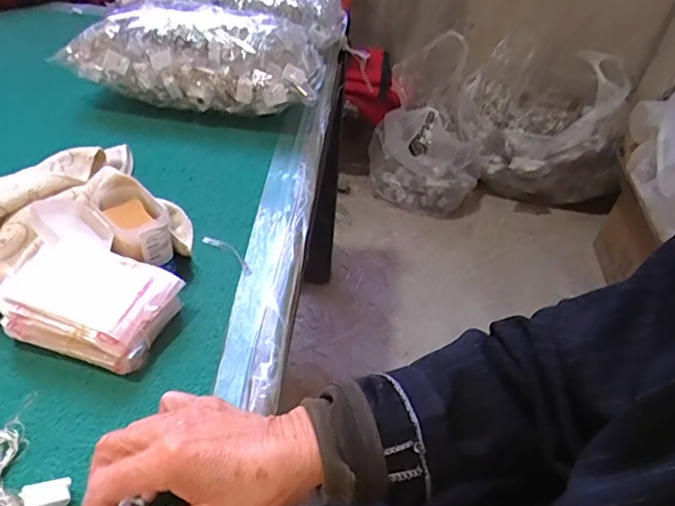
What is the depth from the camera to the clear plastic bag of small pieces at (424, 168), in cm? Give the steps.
Opposite edges: (369, 162), (479, 163)
Actual span across the line of sight ≈ 29.3 cm
Apparent span = √((479 − 369)² + (163 − 162)²) = 110 px
Focal length ≈ 530 px
Distance = focal length × actual span ÷ apparent span = 530 × 29.3 ÷ 110 = 141.2 cm
